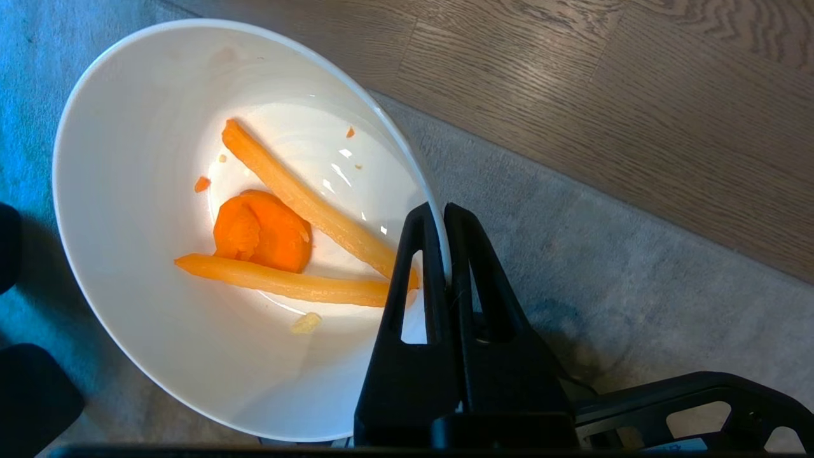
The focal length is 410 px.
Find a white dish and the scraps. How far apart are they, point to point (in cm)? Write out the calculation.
White dish: pixel (140, 287), depth: about 13.8 cm
Scraps: pixel (261, 231), depth: about 14.6 cm
Gap in the image plane: about 4.3 cm
Depth gap = 14.6 - 13.8 = 0.8 cm
Straight-line distance = sqrt(gap in the image plane^2 + depth gap^2) = sqrt(4.3^2 + 0.8^2) = 4.4 cm
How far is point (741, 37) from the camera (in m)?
0.606
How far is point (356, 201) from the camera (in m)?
0.140
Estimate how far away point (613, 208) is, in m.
0.698
